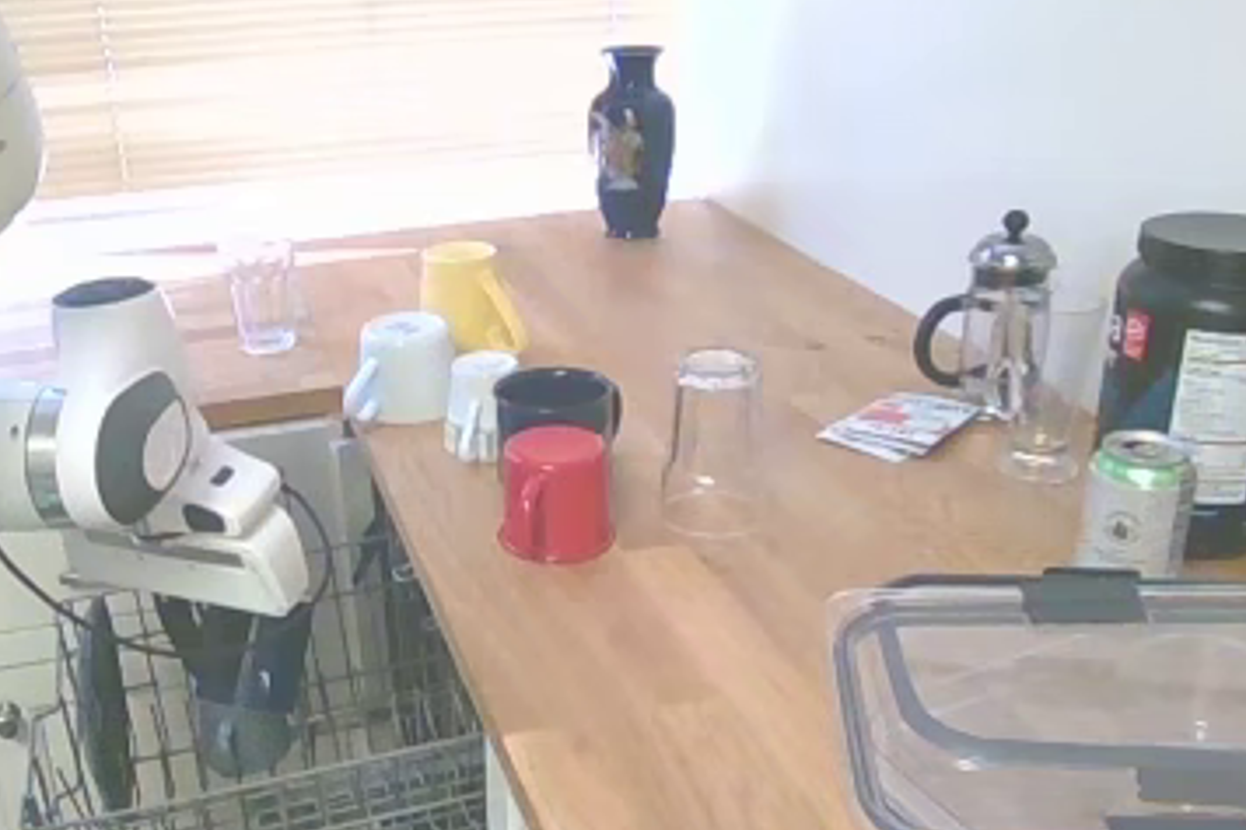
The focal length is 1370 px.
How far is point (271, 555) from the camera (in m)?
0.969
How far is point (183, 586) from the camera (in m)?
1.023
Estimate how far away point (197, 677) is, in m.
1.088
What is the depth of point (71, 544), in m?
1.051
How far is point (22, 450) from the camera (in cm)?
84.4
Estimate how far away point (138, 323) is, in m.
0.895
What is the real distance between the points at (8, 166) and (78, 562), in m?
0.416
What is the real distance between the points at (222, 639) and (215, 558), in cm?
9.5
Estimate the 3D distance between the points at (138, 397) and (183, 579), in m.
0.196
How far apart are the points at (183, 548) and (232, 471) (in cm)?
7.3
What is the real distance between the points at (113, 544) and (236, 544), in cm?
12.6
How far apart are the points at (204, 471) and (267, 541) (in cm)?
6.7
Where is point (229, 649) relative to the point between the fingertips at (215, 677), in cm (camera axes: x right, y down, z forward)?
1.4, -2.5, -1.8
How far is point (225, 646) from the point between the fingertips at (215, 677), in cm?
4.1
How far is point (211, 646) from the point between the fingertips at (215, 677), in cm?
4.9
